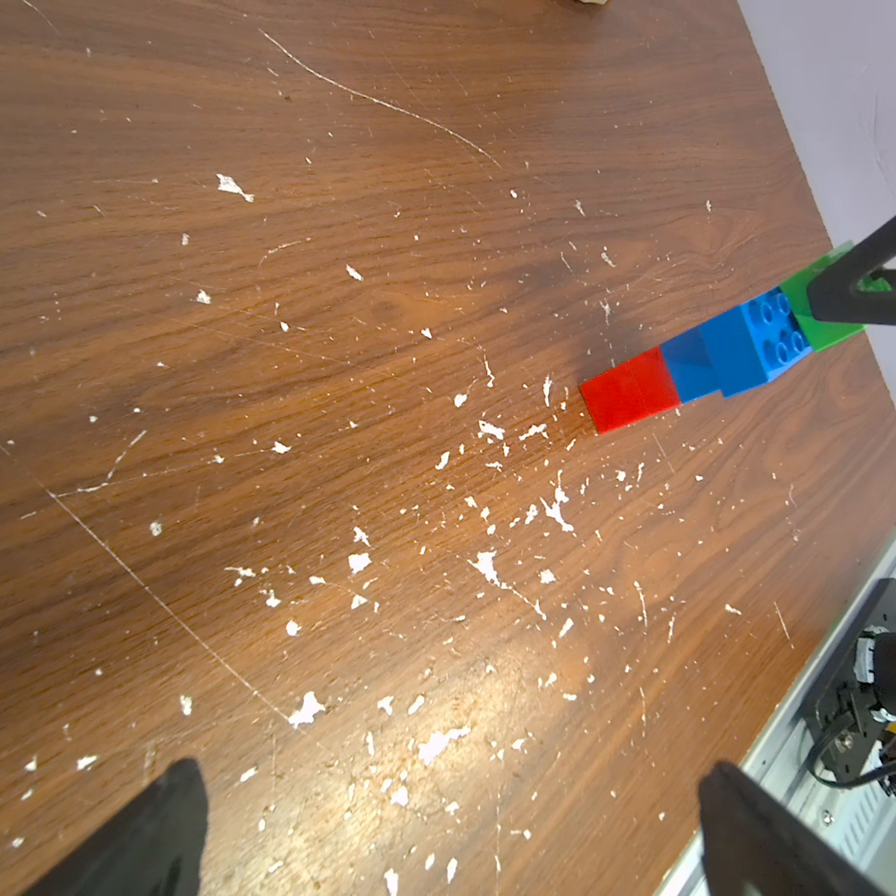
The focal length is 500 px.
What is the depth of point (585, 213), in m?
0.35
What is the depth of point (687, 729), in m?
0.31
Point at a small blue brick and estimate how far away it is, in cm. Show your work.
Position in the image: (757, 340)
Opposite edges: (737, 307), (771, 380)
Size in the image = √((771 − 737)² + (380 − 307)²) = 81 px
Real size ≈ 3.2 cm
Distance = focal length × real size ÷ size in the image = 500 × 3.2 ÷ 81 = 19.8 cm
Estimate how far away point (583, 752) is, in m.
0.27
